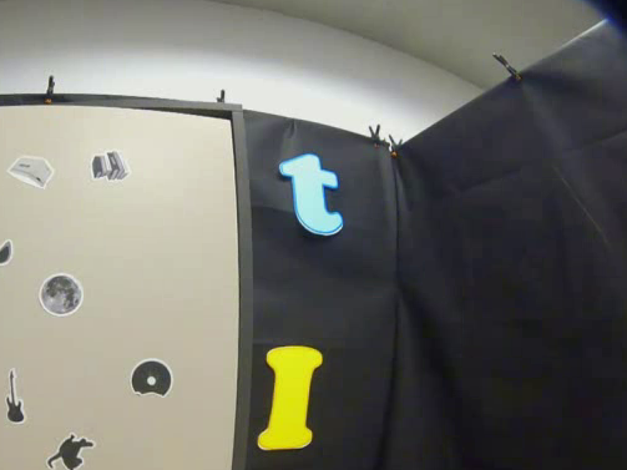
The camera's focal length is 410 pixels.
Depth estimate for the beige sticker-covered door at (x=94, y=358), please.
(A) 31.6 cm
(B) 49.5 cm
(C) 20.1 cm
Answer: (A) 31.6 cm
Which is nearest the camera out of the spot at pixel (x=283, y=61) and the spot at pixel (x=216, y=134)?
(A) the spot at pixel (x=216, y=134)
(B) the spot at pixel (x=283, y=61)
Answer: (A) the spot at pixel (x=216, y=134)
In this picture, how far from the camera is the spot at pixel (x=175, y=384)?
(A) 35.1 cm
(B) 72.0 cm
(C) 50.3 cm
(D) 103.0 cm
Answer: (A) 35.1 cm
